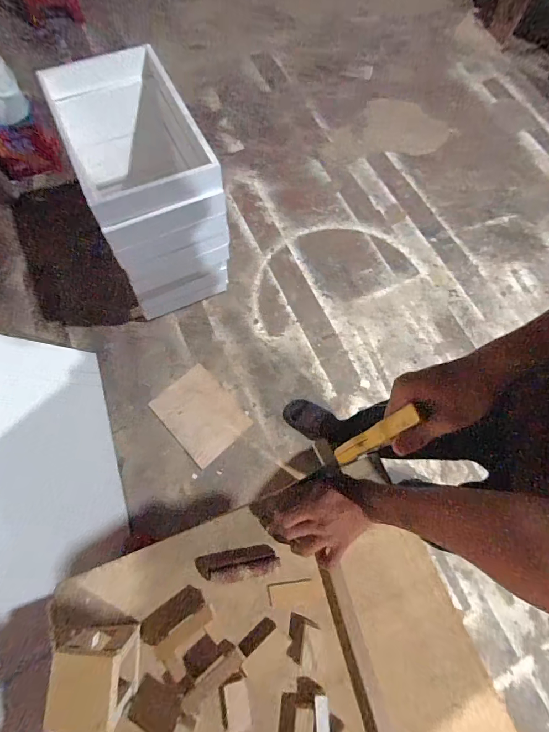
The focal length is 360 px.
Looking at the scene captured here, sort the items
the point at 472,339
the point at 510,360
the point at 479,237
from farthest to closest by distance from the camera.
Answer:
1. the point at 479,237
2. the point at 472,339
3. the point at 510,360

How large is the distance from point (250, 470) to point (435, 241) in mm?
1252

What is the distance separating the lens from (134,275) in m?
1.186

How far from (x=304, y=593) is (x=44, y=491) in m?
0.900

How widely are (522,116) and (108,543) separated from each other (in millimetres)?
2605

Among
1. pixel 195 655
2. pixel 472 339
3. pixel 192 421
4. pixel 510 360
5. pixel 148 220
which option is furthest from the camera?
pixel 472 339

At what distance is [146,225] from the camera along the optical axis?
101.6 centimetres

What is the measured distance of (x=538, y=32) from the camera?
76.68 inches

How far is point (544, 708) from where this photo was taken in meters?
1.061

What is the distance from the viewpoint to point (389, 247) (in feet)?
5.222

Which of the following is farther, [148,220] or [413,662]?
[148,220]

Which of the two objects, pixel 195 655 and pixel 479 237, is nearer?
pixel 195 655

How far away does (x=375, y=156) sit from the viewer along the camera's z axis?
1787 millimetres

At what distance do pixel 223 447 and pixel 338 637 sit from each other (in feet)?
2.766

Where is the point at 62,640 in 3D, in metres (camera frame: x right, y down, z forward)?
(-0.271, 0.351, 0.460)

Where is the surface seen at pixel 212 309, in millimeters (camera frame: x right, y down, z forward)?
(-255, -232, 1477)

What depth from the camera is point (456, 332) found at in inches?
57.98

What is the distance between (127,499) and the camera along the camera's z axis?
118.7cm

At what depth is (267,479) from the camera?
1251mm

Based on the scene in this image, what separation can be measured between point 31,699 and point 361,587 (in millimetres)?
782

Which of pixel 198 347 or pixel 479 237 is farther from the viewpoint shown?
pixel 479 237

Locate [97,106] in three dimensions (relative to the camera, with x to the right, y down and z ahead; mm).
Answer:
(-617, -902, 1230)

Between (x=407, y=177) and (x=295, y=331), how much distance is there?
39.65 inches
